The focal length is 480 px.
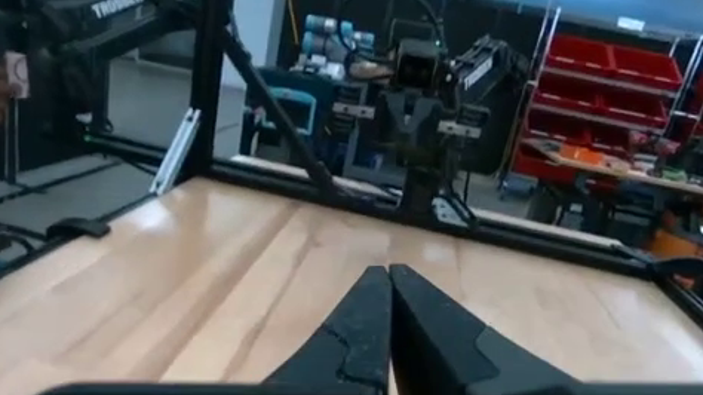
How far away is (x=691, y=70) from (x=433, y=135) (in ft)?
12.75

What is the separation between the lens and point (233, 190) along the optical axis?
720mm

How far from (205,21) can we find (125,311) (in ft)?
1.50

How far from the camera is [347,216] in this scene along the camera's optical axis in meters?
0.71

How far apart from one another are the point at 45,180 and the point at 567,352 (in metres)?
3.08

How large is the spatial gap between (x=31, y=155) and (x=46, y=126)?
2.51 meters

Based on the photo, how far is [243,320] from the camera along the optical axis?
1.347 feet

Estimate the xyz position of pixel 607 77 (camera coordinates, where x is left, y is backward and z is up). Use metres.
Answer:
(-1.797, -3.430, 0.840)

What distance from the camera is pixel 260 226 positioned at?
611 millimetres

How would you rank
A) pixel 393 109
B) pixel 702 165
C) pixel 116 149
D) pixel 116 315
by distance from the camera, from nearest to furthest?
pixel 116 315 < pixel 393 109 < pixel 116 149 < pixel 702 165

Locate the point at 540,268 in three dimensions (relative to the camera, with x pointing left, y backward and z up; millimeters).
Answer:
(-255, -658, -95)

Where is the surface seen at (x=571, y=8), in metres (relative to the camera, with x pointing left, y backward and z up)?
(-1.752, -3.878, 1.506)

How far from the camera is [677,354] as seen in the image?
0.50 metres

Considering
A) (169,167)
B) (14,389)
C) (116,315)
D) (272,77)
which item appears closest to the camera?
(14,389)

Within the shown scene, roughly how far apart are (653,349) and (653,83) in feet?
11.60

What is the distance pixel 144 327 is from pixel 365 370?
36.4 cm

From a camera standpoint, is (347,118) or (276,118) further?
(276,118)

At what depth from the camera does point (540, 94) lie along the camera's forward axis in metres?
3.45

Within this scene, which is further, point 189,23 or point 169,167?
point 189,23

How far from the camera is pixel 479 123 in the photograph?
558 mm

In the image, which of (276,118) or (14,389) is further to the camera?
(276,118)

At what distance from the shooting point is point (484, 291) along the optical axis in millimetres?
559

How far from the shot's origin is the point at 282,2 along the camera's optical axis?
13.510 ft
